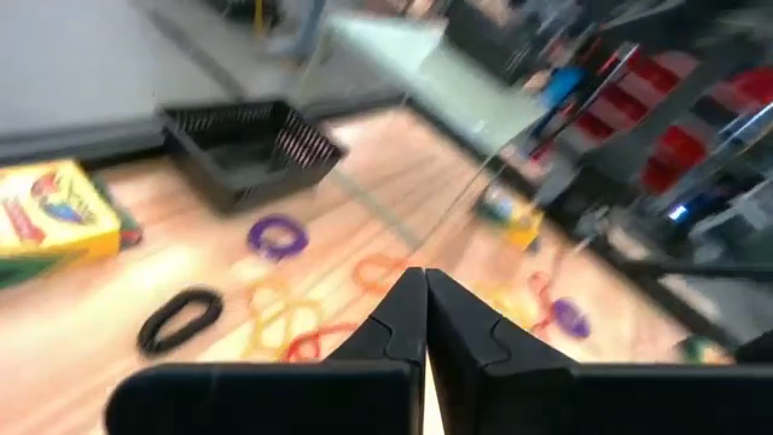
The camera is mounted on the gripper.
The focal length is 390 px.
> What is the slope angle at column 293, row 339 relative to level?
0 deg.
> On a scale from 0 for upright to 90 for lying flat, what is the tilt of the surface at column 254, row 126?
5 deg.
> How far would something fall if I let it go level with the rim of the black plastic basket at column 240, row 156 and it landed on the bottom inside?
5.0 cm.
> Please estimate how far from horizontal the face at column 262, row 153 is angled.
0 deg.
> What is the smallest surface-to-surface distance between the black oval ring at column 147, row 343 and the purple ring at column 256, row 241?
6.2 cm.
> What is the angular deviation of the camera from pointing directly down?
55 deg.
